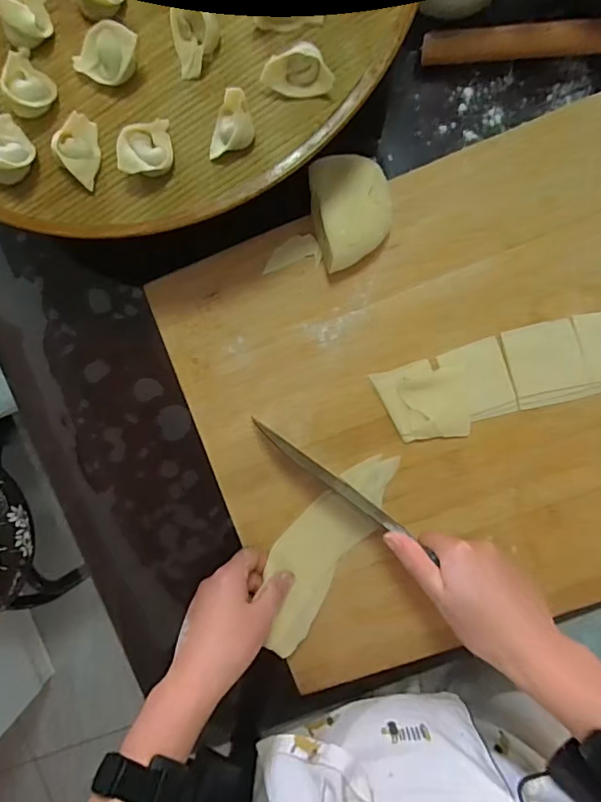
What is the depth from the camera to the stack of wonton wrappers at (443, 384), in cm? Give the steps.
Edge pixels: (388, 415), (510, 376)
Actual size across the view ~ 11.2 cm
Apparent size = sqrt((510 - 388)**2 + (415 - 376)**2) = 128 px
Focal length ~ 520 px
Depth = focal length * actual size / apparent size = 520 * 11.2 / 128 = 45.5 cm
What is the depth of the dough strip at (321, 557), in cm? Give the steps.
Edge pixels: (395, 456), (270, 651)
Actual size across the view ~ 20.6 cm
Apparent size = sqrt((395 - 270)**2 + (651 - 456)**2) = 232 px
Depth = focal length * actual size / apparent size = 520 * 20.6 / 232 = 46.2 cm
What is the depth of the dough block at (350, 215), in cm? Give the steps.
Edge pixels: (342, 154), (342, 271)
Actual size across the view ~ 9.9 cm
Apparent size = 271 - 154 = 117 px
Depth = focal length * actual size / apparent size = 520 * 9.9 / 117 = 44.0 cm
